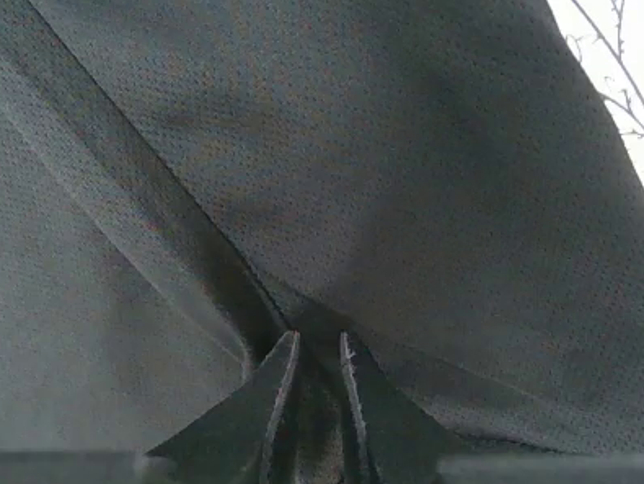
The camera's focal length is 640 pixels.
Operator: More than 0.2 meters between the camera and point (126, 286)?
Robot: No
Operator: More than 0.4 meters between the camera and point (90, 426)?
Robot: No
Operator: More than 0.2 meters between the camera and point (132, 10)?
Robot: No
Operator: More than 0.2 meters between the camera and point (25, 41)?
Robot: No
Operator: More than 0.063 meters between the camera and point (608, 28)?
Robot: Yes
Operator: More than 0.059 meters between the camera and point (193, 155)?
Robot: Yes
